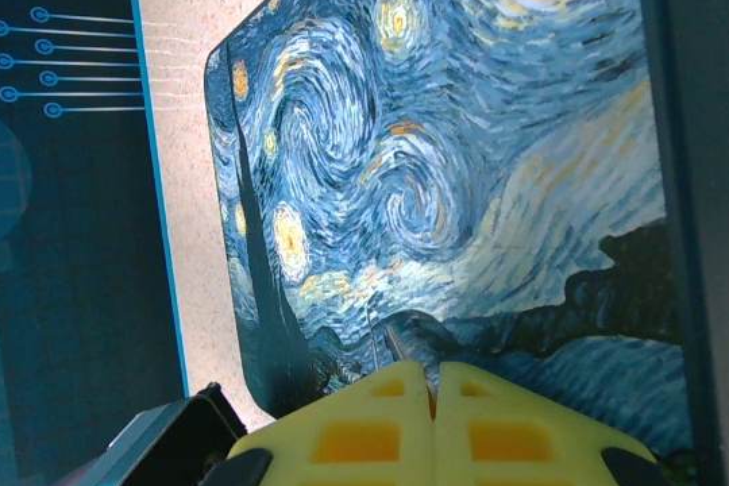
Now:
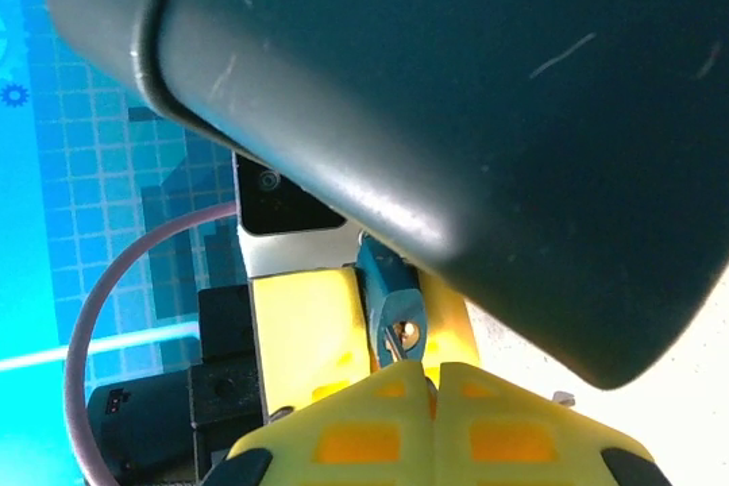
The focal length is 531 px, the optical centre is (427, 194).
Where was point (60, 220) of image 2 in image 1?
out of view
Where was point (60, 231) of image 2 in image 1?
out of view
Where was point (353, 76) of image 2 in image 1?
out of view
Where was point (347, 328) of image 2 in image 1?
out of view
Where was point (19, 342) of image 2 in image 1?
out of view
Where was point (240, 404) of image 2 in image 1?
out of view
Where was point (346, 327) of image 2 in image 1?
out of view
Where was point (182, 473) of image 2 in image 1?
out of view
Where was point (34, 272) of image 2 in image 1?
out of view
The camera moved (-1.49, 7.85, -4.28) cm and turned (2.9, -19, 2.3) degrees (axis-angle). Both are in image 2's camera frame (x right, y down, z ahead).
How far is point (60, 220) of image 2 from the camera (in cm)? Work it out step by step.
In image 1: out of view, so can't triangulate
Estimated depth ≈ 66.3 cm
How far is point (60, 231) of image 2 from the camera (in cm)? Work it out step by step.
In image 1: out of view, so can't triangulate
Estimated depth ≈ 66.2 cm
